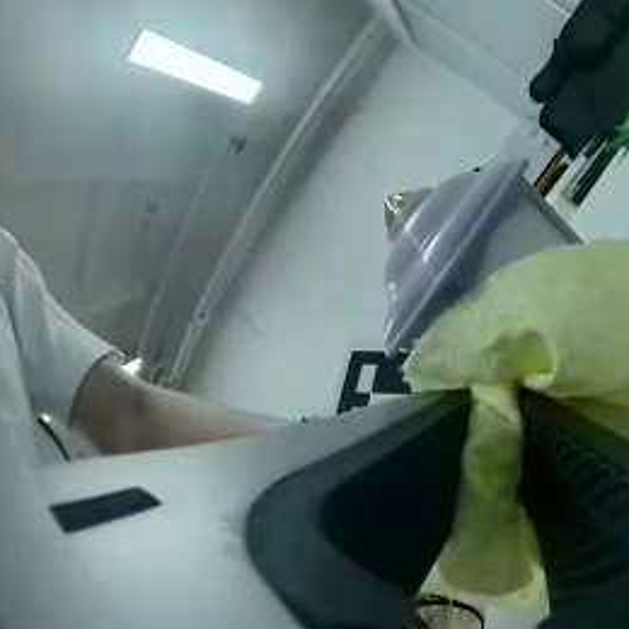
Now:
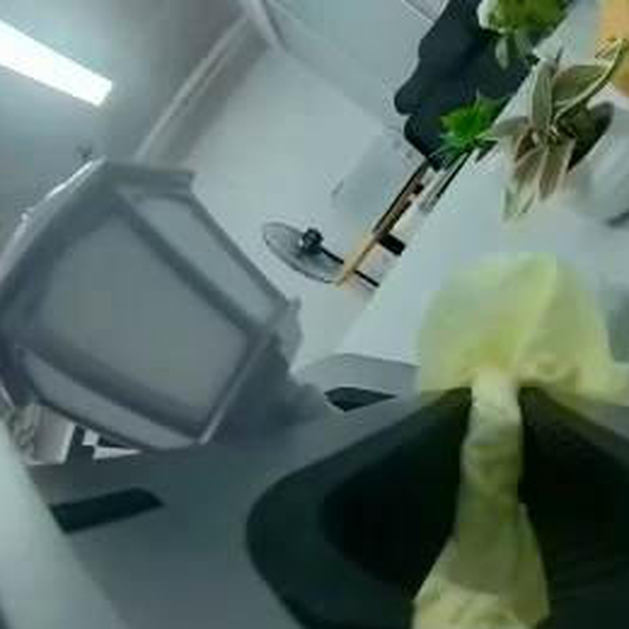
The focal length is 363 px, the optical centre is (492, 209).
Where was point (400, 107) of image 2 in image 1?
[535, 96]
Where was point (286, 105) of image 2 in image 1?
[421, 97]
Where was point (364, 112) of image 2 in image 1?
[497, 102]
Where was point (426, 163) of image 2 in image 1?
[562, 151]
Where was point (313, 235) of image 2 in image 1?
hidden
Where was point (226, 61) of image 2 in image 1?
[362, 59]
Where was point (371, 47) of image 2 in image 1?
[503, 38]
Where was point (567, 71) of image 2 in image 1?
out of view
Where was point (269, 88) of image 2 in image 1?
[404, 82]
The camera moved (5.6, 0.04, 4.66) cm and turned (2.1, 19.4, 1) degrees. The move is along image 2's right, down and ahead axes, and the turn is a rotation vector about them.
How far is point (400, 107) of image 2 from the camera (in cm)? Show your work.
Same point in image 1: (535, 96)
Lens distortion: small
Without the rotation = (535, 96) rotated by (-2.1, -19.4, -1) degrees = (409, 109)
Parallax in x = 409 − 400 = 9 px, too small to triangulate
Depth by eye ≈ 176.5 cm
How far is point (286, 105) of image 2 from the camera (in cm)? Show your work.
Same point in image 1: (421, 97)
Lens distortion: too large to triangulate
Depth by eye ≈ 326.4 cm
